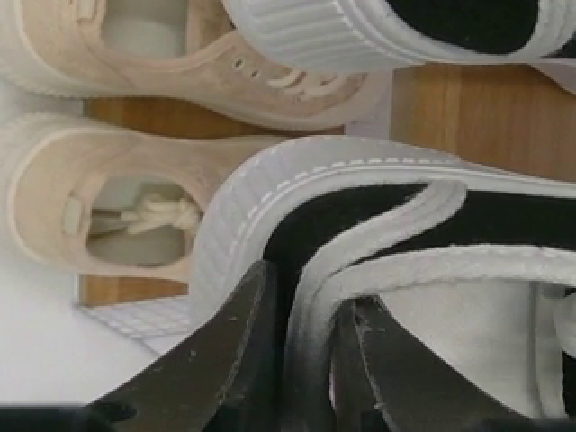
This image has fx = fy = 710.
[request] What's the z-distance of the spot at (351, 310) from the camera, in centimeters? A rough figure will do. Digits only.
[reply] 11
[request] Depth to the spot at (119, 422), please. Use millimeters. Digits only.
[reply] 71
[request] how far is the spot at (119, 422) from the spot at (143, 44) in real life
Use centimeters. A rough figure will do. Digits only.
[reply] 28
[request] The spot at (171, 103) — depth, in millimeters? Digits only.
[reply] 404
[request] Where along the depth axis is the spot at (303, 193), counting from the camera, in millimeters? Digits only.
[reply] 144
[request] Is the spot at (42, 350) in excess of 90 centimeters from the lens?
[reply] no
